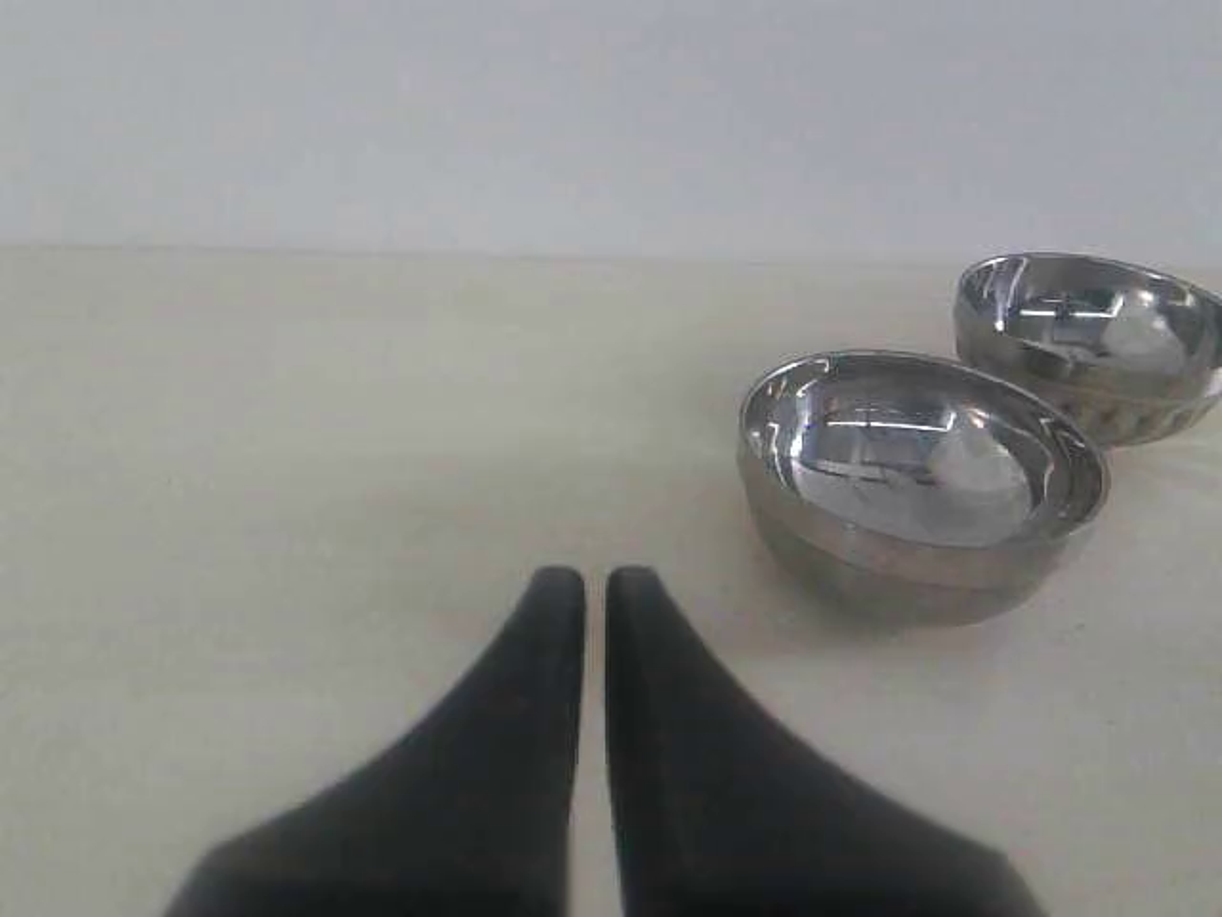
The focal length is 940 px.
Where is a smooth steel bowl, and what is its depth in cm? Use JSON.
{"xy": [923, 482], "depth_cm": 39.2}
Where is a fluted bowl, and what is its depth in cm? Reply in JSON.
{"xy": [1091, 339], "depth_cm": 50.0}
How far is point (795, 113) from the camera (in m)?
0.632
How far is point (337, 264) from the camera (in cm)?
67.1
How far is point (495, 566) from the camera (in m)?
0.405
